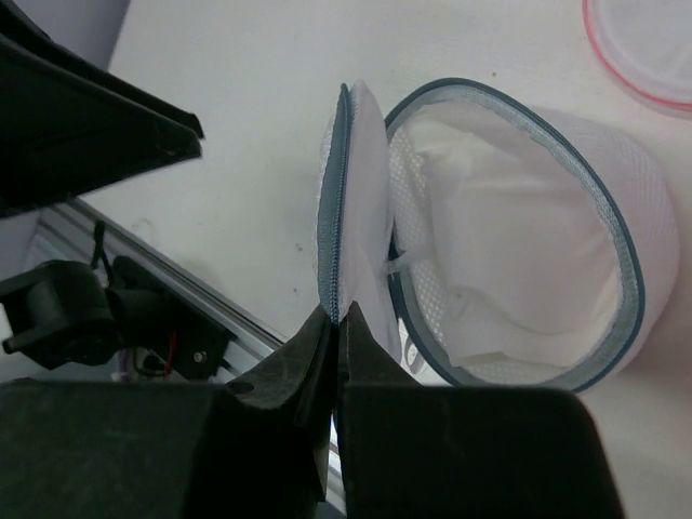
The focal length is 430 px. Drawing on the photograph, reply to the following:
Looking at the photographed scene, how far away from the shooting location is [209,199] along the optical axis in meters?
0.465

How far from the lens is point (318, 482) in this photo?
0.079 meters

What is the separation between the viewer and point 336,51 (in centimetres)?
40.2

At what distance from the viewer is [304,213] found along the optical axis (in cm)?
40.7

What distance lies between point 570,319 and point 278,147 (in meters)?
0.305

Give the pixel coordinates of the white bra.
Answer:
(508, 260)

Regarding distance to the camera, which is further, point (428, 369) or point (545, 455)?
point (428, 369)

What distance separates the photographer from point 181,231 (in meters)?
0.483

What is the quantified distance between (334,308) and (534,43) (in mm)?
302

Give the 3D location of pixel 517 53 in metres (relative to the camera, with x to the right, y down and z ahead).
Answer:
(0.126, -0.158, 0.327)

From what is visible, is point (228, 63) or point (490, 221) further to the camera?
point (228, 63)

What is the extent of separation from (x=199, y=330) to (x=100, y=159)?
29.3cm

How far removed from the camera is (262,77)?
442 mm

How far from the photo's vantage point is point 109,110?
0.584ft

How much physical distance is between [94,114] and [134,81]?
1.428 feet

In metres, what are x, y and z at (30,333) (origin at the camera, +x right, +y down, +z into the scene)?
(-0.258, 0.061, 0.335)

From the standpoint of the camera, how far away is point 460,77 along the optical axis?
34.5 centimetres

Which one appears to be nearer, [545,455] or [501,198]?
[545,455]
